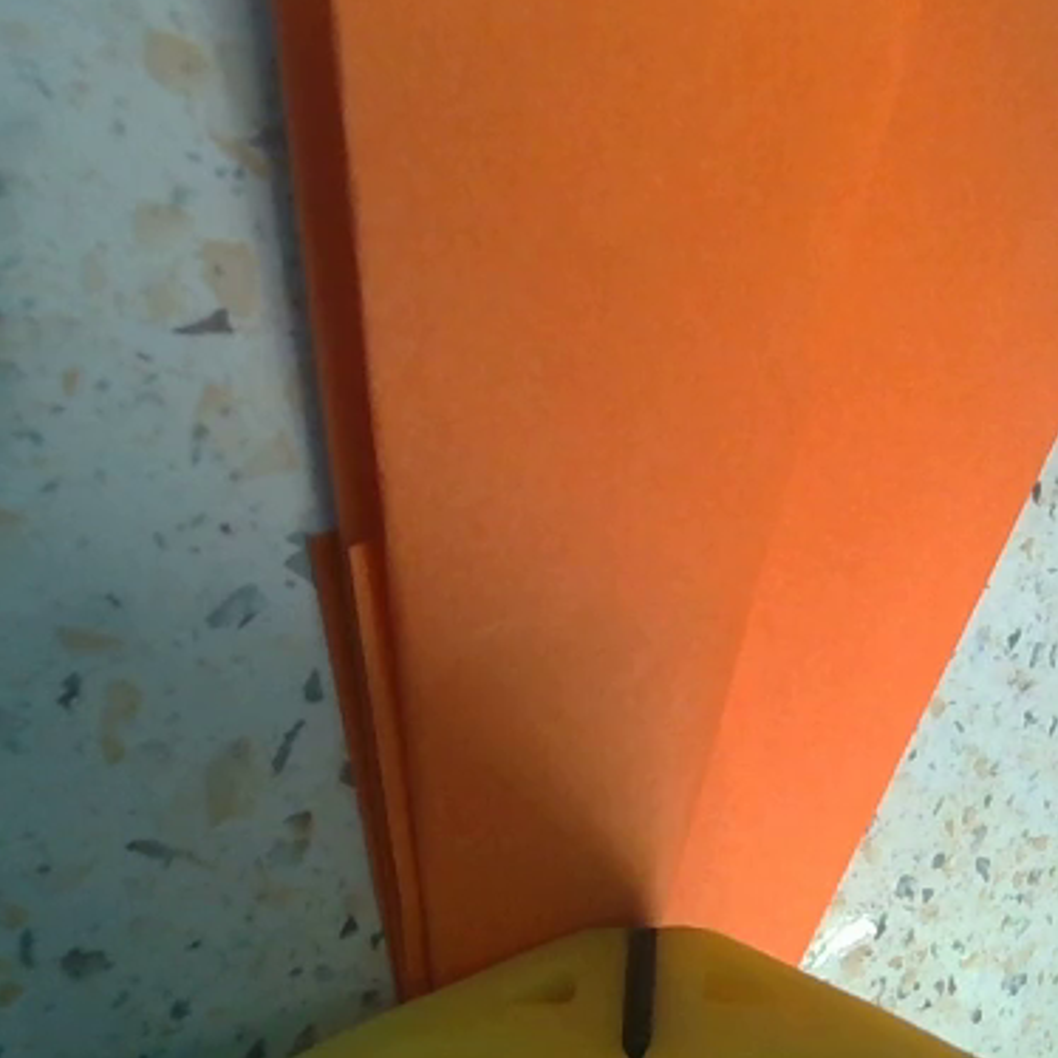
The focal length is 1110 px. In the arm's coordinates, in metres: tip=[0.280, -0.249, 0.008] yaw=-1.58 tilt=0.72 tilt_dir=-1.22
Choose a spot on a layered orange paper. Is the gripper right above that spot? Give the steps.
Layered orange paper: pixel (714, 219)
Going straight down, the gripper lands at: (618, 977)
Offset right in the picture ≈ 0.008 m
Offset up in the picture ≈ 0.063 m
Picture right, in the arm's axes = (cos(yaw), sin(yaw)) = (cos(-1.58), sin(-1.58)) = (-0.009, -1.000)
Picture up, in the arm's axes = (-sin(yaw), cos(yaw)) = (1.000, -0.009)
Move = offset right × picture right + offset up × picture up = 0.008 × (-0.009, -1.000) + 0.063 × (1.000, -0.009) = (0.063, -0.009) m
New position = tip + move = (0.280, -0.249) + (0.063, -0.009) = (0.343, -0.258) m
Length of the move = √(0.063² + (-0.009)²) = 0.064 m
Lined up (within 0.02 m)? 0.064 ≥ 0.02, so no
